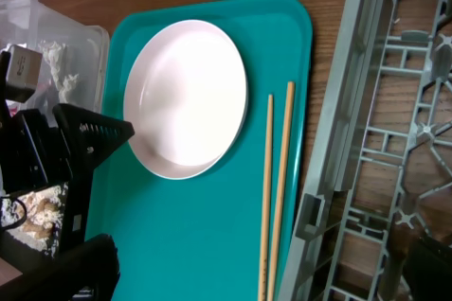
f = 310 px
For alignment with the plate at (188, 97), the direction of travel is left.
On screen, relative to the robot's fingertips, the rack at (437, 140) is higher.
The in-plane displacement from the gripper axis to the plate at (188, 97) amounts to 91 millimeters to the left and 37 millimeters down.
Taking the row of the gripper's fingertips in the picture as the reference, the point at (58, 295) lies below it.
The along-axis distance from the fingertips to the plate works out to 281 millimeters.
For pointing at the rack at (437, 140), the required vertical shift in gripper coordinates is down.
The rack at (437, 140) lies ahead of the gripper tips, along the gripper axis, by 149 millimeters.
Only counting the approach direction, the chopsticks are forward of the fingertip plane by 185 millimeters.
